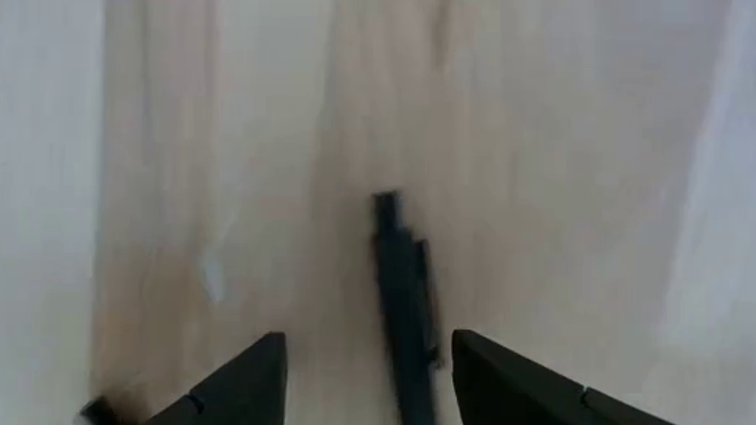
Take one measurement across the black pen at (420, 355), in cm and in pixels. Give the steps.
True size: about 1.3 cm
Edge pixels: (391, 359), (438, 353)
Apparent size = sqrt((438 - 391)^2 + (359 - 353)^2) = 47 px
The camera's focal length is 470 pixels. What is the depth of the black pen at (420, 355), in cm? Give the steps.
Depth = focal length * true size / apparent size = 470 * 1.3 / 47 = 13.0 cm
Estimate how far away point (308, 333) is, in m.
0.12
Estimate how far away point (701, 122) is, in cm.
11.9
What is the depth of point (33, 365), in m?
0.11
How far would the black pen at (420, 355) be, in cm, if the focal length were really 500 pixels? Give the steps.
Depth = focal length * true size / apparent size = 500 * 1.3 / 47 = 13.8 cm
